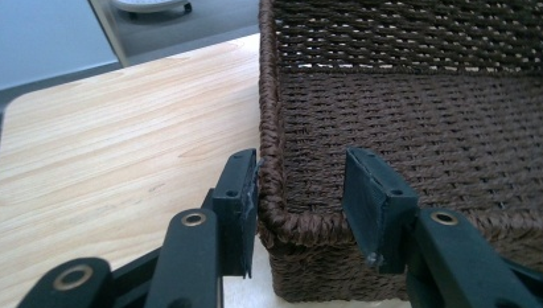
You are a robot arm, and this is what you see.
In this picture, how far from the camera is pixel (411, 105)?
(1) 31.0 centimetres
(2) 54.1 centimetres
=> 1
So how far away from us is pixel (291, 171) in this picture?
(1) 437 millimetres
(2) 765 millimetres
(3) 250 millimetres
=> 3
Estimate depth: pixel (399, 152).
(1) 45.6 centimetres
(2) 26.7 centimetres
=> 2
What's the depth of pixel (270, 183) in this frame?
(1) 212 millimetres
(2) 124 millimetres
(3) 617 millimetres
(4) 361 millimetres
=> 2
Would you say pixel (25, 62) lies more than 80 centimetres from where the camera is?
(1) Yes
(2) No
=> 1
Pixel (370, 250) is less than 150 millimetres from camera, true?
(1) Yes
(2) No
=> 1
